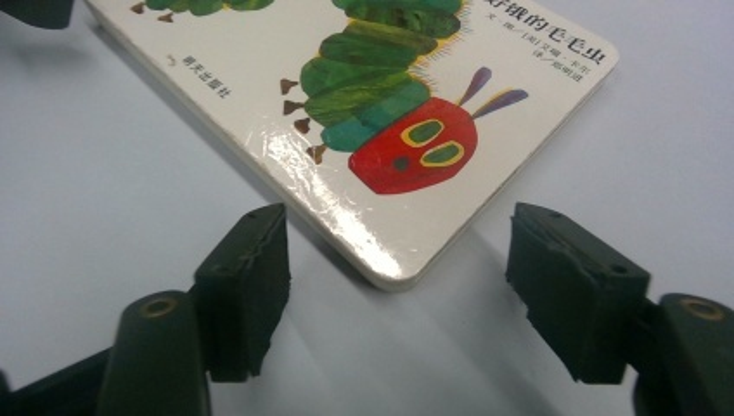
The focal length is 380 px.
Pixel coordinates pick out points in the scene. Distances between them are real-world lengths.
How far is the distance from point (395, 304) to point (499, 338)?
0.029 m

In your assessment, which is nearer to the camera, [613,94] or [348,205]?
[348,205]

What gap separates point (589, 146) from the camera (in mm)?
130

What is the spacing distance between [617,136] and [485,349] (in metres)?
0.091

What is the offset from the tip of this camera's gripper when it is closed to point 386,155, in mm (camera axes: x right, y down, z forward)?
(-2, -23, 4)

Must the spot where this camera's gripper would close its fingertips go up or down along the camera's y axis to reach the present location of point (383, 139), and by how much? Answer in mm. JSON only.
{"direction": "up", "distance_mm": 28}

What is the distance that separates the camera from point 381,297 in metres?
0.105

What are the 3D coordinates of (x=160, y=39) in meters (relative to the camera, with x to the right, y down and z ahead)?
(-0.077, -0.063, 0.139)

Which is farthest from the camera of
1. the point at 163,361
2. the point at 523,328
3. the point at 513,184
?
the point at 513,184

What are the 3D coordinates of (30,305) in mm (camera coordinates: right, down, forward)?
(-94, 27, 104)

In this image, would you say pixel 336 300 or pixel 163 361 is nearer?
pixel 163 361

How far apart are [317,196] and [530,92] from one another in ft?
0.268

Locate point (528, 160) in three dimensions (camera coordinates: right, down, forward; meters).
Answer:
(0.052, -0.015, 0.120)

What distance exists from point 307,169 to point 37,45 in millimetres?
141

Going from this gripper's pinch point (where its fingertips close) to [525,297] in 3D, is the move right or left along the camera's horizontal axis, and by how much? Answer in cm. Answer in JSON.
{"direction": "right", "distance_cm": 2.6}

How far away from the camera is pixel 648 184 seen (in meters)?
0.122

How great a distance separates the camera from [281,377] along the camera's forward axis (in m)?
0.095

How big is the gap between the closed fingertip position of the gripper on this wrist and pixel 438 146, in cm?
3.0

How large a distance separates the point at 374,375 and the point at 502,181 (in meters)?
0.066

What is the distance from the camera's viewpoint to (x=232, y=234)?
0.251 ft

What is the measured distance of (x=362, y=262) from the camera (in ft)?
0.332

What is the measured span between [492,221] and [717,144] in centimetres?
8.8

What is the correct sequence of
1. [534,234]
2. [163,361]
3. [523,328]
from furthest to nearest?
1. [523,328]
2. [534,234]
3. [163,361]

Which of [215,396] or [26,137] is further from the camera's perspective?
[26,137]

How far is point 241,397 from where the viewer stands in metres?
0.093

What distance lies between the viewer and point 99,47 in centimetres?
15.7

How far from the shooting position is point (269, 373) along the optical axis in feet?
0.313
